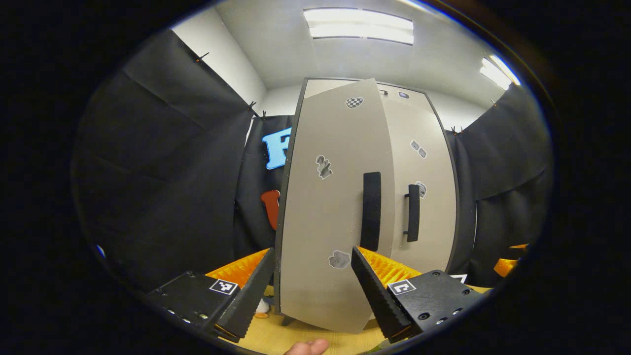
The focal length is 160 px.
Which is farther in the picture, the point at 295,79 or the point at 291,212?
the point at 295,79

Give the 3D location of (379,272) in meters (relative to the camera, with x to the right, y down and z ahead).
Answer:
(0.044, 0.075, 0.091)

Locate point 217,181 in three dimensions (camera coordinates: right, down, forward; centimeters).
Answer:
(-55.8, 0.7, 75.4)

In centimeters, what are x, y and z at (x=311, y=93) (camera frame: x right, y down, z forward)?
(-2.6, -33.7, 47.0)

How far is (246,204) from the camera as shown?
3.128 ft

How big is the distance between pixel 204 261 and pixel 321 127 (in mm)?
896

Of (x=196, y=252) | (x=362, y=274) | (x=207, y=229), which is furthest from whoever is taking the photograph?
(x=207, y=229)

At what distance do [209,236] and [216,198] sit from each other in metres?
0.24

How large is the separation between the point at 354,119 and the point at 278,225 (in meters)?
0.33

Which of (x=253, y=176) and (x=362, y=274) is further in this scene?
(x=253, y=176)

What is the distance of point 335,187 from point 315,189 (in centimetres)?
4.5

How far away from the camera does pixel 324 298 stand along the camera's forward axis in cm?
26.0

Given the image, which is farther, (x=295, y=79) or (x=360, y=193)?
(x=295, y=79)

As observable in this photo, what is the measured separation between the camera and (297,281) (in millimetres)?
292

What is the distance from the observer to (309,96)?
464mm

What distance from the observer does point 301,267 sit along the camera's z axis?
299mm

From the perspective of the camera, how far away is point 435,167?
35.3 centimetres

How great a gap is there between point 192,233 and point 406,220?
2.784 ft

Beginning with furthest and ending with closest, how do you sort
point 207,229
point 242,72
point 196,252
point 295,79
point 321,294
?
point 295,79
point 242,72
point 207,229
point 196,252
point 321,294

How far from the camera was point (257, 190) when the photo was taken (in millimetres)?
987

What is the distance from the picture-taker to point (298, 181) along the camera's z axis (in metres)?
0.36

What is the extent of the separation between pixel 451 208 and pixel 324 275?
392 millimetres

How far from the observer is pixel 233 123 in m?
0.83
